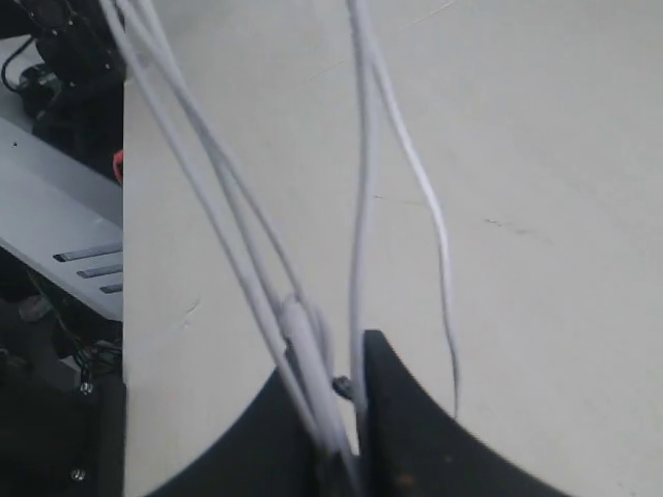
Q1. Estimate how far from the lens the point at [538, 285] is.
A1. Estimated at 36.7 centimetres.

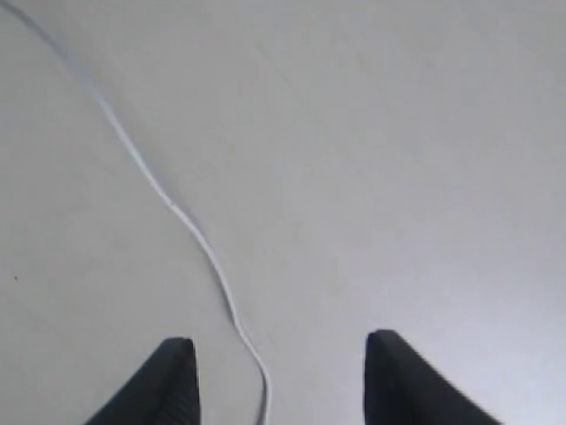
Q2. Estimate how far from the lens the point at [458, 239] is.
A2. Estimated at 20.5 centimetres.

